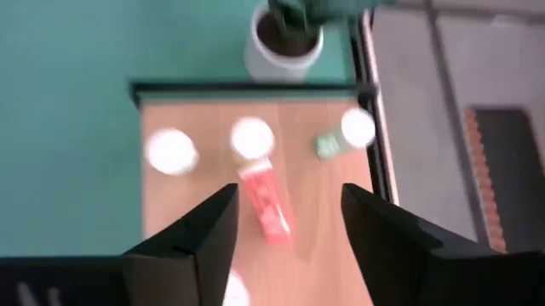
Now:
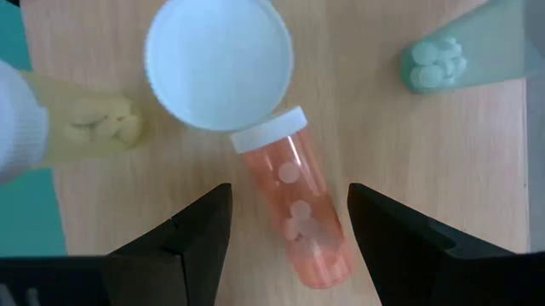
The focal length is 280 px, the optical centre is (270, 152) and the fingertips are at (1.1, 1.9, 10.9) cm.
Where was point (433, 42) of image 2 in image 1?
[324, 138]
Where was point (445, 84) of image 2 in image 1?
[331, 155]
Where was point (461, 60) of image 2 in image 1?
[336, 145]
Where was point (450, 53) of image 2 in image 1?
[331, 142]
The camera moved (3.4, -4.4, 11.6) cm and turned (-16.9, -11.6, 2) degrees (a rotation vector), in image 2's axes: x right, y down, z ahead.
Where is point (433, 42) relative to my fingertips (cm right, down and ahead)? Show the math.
Match in image 1: (324, 138)
Lens distortion: small
Corrected for the turn = (324, 138) rotated by (16.9, 11.6, -2) degrees = (390, 44)
Disparity in x = 390 - 433 = -43 px
Pixels from centre = 390 - 270 = 120 px
Depth = (focal length × move right - pixels from centre × move ahead) / disparity = (280 × 3.4 - 120 × 11.6) / (-43) = (952 - 1392) / (-43) = -440 / (-43) = 10.2 cm
Right of the camera = (x - centre x) × depth / focal length = (433 - 270) × 10.2 / 280 = 5.9 cm
Down from the camera = (y - centre y) × depth / focal length = (42 - 152) × 10.2 / 280 = -4.0 cm
From the fingertips = (right, down, depth) - fingertips = (5.9, -4.0, 10.2) - (1.1, 1.9, 10.9) = (4.8, -5.9, -0.7) cm
Between the fingers? no
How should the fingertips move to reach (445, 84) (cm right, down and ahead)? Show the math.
Match in image 1: (331, 155)
Lens distortion: small
Corrected for the turn = (331, 155) rotated by (16.9, 11.6, -2) degrees = (397, 64)
Disparity in x = 397 - 445 = -48 px
Pixels from centre = 397 - 270 = 127 px
Depth = (focal length × move right - pixels from centre × move ahead) / disparity = (280 × 3.4 - 127 × 11.6) / (-48) = (952 - 1473.2) / (-48) = -521.2 / (-48) = 10.9 cm
Right of the camera ≈ 7.0 cm
Down from the camera ≈ -2.7 cm
From the fingertips = (right, down, depth) - fingertips = (7.0, -2.7, 10.9) - (1.1, 1.9, 10.9) = (5.9, -4.6, 0.0) cm
Between the fingers? no
